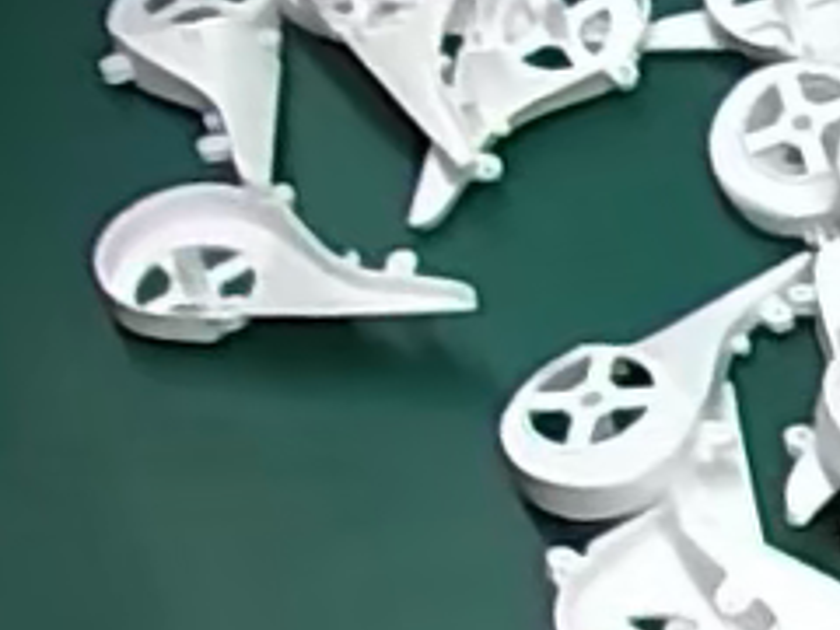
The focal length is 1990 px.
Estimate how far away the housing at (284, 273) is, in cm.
48.1
